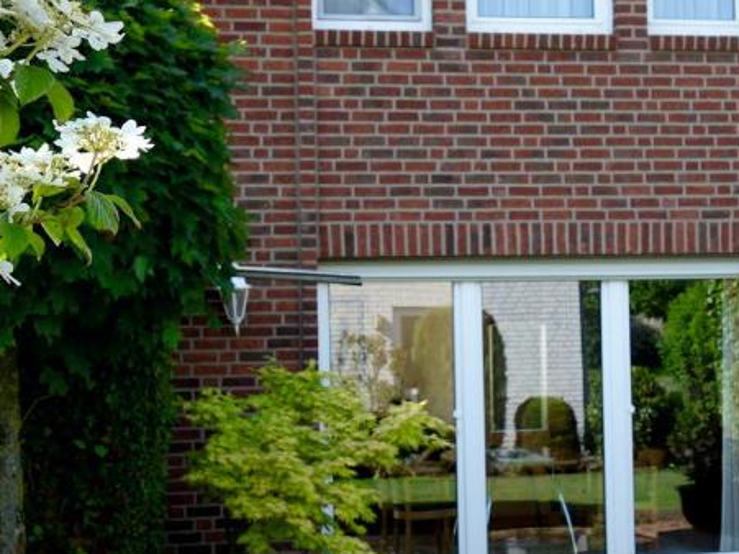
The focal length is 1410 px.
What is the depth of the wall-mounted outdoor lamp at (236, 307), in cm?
931.2
